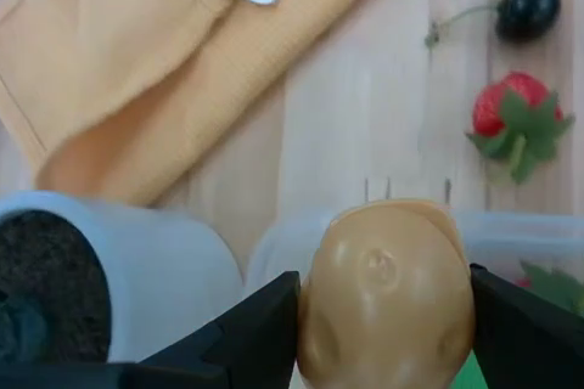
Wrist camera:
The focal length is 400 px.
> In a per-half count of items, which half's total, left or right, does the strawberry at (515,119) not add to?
left
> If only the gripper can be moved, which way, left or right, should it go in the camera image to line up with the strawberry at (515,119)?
right
